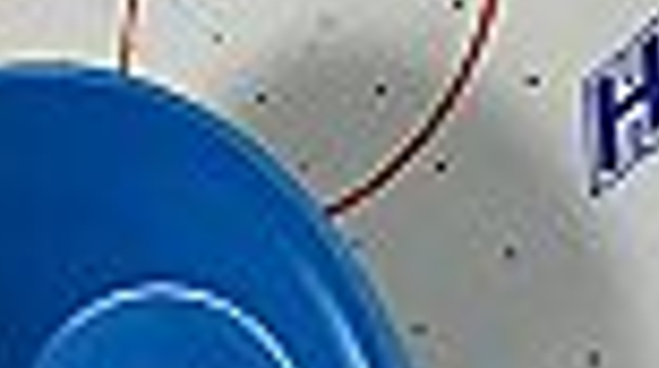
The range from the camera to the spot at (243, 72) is 208 mm.
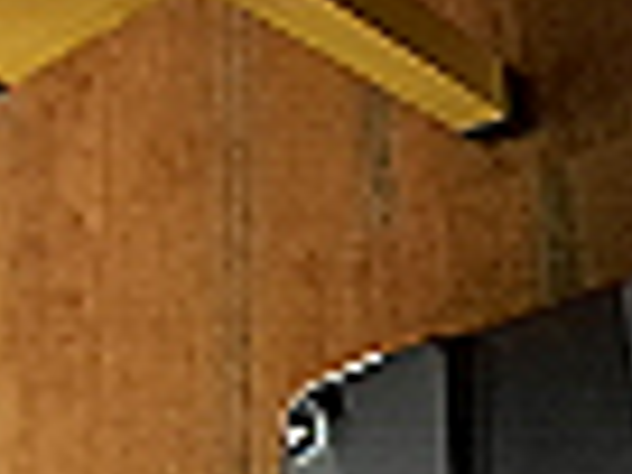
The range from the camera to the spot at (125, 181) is 1740 mm.
